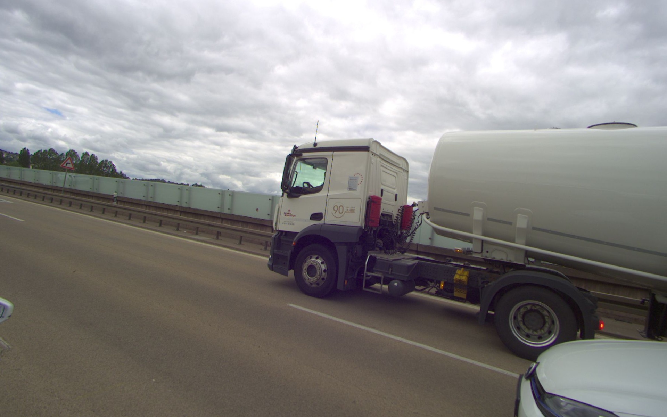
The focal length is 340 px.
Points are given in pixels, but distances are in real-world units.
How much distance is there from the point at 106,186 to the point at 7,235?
13.1 m

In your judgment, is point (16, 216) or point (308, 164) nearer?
point (308, 164)

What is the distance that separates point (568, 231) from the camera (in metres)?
4.79

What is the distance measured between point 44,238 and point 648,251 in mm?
12703

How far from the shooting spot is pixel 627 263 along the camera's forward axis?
463 centimetres

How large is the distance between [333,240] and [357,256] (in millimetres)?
607

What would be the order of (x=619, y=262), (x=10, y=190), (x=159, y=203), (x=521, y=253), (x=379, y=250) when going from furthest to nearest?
(x=10, y=190) > (x=159, y=203) > (x=379, y=250) > (x=521, y=253) > (x=619, y=262)

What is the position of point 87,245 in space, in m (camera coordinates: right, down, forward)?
(-6.46, 0.69, 8.94)

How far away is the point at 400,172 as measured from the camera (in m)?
6.44

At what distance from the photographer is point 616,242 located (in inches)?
177

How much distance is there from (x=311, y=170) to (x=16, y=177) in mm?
33609

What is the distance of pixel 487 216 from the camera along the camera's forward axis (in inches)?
212

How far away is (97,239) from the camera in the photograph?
10.2 m

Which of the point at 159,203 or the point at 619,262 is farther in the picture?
the point at 159,203

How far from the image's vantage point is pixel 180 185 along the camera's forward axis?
1686cm

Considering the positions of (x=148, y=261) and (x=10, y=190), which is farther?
(x=10, y=190)

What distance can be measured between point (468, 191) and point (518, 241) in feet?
3.48

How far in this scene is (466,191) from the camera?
217 inches

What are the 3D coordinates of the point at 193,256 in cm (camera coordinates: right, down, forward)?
(-395, 104, 957)

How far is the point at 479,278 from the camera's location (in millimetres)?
5694

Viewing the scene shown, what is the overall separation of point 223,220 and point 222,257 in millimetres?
5617

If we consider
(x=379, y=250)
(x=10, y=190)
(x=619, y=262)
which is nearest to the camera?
(x=619, y=262)

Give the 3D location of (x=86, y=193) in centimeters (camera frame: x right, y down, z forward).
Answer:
(-1577, -147, 2176)
